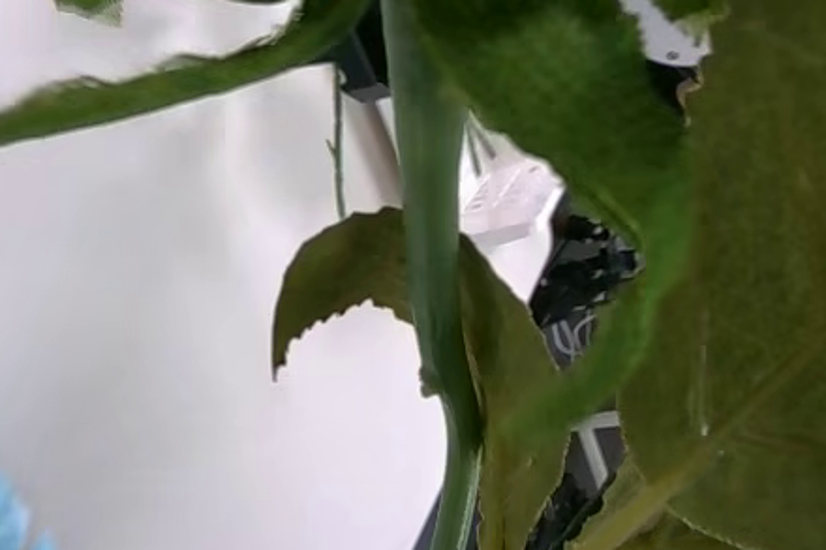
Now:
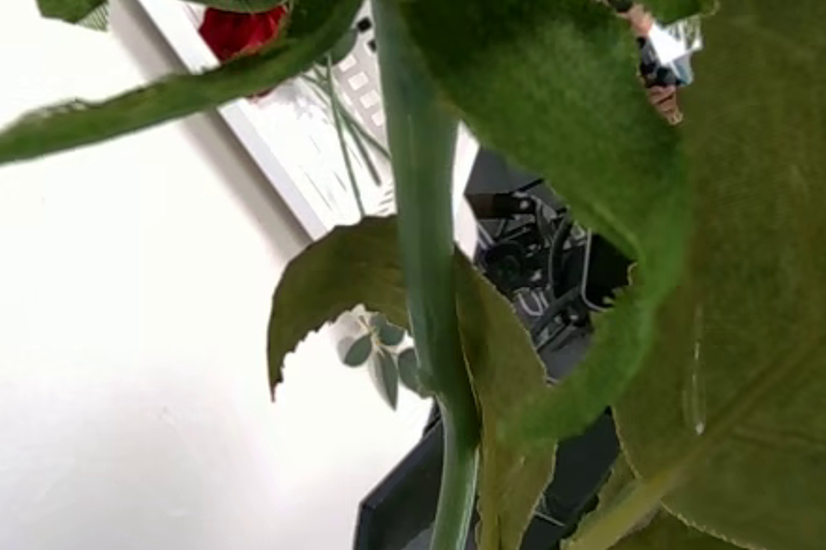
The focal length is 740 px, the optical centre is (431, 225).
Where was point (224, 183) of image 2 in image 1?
[354, 135]
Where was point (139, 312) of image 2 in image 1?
[272, 227]
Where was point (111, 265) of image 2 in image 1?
[258, 179]
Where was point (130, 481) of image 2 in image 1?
[242, 369]
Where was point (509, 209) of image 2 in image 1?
[583, 231]
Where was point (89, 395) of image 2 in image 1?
[224, 284]
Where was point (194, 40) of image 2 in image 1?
hidden
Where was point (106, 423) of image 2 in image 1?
[232, 313]
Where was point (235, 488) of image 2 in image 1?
[320, 405]
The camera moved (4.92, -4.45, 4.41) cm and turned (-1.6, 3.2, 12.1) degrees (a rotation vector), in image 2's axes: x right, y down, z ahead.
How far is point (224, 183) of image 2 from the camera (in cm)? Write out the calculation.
Match in image 1: (354, 135)
Lens distortion: small
With the camera's turn undone = (354, 135) rotated by (1.6, -3.2, -12.1) degrees = (292, 136)
Shift in x = 292 − 224 = 68 px
Pixels from centre = 292 − 431 = -139 px
Depth = (focal length × move right − pixels from centre × move ahead) ÷ shift = (740 × 4.92 − (-139) × 4.41) ÷ 68 = (3640.8 − (-612.99)) ÷ 68 = 4253.79 ÷ 68 = 62.6 cm
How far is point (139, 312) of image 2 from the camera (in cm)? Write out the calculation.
Match in image 1: (272, 227)
Lens distortion: small
With the camera's turn undone = (272, 227) rotated by (1.6, -3.2, -12.1) degrees = (230, 244)
Shift in x = 230 − 139 = 91 px
Pixels from centre = 230 − 431 = -201 px
Depth = (focal length × move right − pixels from centre × move ahead) ÷ shift = (740 × 4.92 − (-201) × 4.41) ÷ 91 = (3640.8 − (-886.41)) ÷ 91 = 4527.21 ÷ 91 = 49.7 cm
